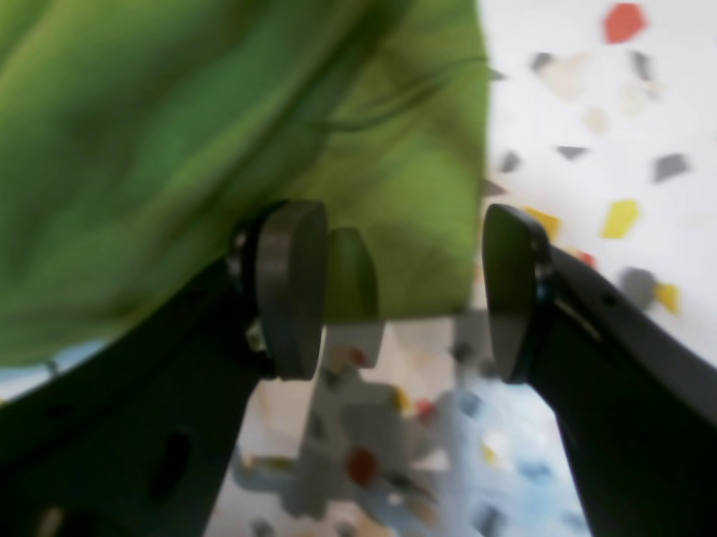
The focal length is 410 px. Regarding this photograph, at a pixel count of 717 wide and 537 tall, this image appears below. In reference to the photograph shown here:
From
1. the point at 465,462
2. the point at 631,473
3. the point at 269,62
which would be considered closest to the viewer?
the point at 631,473

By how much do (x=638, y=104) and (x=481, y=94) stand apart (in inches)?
1.93

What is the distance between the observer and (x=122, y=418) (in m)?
0.059

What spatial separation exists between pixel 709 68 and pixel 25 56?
17.4 centimetres

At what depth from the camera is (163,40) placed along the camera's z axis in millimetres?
88

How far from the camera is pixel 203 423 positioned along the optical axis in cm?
7.7

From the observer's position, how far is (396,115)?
133 mm

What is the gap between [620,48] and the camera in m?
0.119

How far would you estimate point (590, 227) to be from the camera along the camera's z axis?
12.4 centimetres

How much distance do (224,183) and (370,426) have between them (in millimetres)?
94

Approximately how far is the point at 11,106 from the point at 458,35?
0.114 meters

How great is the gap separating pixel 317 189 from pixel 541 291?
8.7 centimetres

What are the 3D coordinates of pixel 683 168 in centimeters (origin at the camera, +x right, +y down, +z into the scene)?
(10.1, -3.1, 11.7)

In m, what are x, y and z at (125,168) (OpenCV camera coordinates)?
(-0.055, -0.024, 0.103)

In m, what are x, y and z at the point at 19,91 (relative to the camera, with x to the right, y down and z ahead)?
(-0.064, -0.034, 0.084)

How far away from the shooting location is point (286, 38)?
0.358 ft

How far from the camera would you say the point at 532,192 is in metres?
0.128

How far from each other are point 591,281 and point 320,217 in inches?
2.61

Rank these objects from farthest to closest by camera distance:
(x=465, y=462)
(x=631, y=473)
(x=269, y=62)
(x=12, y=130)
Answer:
1. (x=465, y=462)
2. (x=269, y=62)
3. (x=12, y=130)
4. (x=631, y=473)

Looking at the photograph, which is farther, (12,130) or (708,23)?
(708,23)

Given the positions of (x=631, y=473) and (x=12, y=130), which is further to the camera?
(x=12, y=130)

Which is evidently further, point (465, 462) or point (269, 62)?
point (465, 462)

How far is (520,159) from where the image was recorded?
5.05 inches
